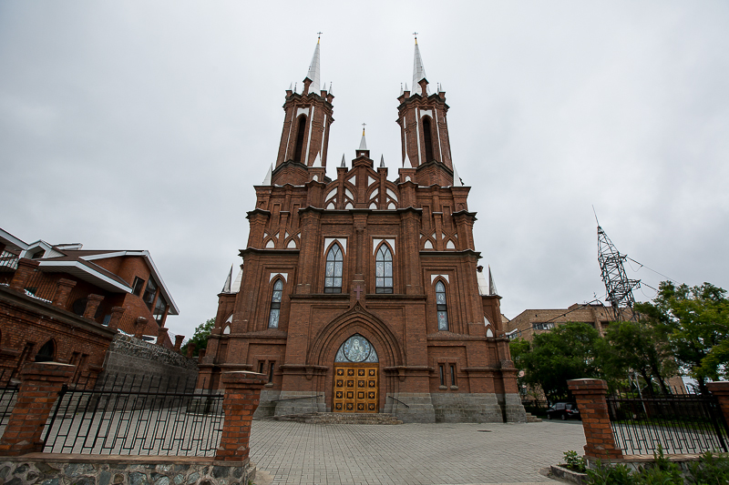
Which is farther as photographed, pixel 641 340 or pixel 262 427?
pixel 641 340

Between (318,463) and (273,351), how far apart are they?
1325 cm

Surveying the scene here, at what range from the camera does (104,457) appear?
18.6ft

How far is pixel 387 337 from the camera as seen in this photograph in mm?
19906

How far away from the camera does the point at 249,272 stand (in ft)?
72.0

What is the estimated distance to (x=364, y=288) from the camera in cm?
2064

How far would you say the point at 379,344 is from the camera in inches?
784

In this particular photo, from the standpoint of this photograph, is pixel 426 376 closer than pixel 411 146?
Yes

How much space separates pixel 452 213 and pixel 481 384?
10947 mm

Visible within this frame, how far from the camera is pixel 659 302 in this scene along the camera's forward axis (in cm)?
2373

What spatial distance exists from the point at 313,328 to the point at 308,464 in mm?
12472

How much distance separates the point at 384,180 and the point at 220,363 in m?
15.5

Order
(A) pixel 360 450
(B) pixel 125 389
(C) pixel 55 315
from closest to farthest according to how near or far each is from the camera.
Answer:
(A) pixel 360 450 → (C) pixel 55 315 → (B) pixel 125 389

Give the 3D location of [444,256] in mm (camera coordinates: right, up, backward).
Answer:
(5105, -875, -22641)

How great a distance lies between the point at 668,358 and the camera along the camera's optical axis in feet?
77.3

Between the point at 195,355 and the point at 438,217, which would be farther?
the point at 195,355

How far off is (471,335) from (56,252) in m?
24.9

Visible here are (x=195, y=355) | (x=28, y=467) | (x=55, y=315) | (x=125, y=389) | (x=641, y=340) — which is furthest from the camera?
(x=195, y=355)

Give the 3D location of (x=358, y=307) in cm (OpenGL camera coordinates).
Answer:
(-34, -373, -2038)

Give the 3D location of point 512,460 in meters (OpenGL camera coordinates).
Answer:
(3.54, -5.22, -8.45)

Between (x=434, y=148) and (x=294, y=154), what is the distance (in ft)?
36.5

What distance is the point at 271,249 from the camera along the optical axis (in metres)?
22.6

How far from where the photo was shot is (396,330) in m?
19.9
